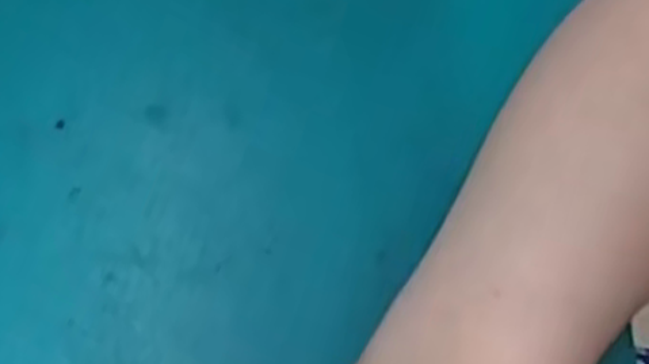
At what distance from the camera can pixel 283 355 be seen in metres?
0.33

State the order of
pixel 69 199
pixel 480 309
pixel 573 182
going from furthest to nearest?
1. pixel 69 199
2. pixel 573 182
3. pixel 480 309

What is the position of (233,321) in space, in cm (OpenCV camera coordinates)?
(-3.0, 4.5, 33.1)

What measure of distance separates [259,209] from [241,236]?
1.2 centimetres

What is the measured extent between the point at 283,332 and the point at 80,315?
0.217 feet

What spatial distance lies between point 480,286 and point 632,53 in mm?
103

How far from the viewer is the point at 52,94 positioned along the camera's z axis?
356 mm

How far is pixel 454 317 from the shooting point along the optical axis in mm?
268

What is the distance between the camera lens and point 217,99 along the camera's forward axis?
0.37 metres

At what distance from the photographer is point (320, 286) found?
0.34m

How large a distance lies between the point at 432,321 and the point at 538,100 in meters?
0.09

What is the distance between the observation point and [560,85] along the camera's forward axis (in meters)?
0.32

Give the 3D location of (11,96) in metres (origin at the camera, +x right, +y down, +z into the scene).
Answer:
(-0.112, -0.031, 0.354)

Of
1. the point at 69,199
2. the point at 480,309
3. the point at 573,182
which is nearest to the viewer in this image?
the point at 480,309

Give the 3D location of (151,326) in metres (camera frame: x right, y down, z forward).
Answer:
(-0.056, 0.047, 0.325)

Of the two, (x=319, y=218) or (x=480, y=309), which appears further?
(x=319, y=218)

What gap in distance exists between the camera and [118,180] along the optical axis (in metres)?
0.34

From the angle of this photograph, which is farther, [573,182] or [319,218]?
[319,218]

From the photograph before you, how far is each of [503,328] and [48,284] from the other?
148 mm

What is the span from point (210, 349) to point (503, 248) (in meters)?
0.10

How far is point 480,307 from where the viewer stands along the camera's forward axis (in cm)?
26.9

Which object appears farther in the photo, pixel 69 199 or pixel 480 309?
pixel 69 199

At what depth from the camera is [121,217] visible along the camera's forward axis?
340 mm
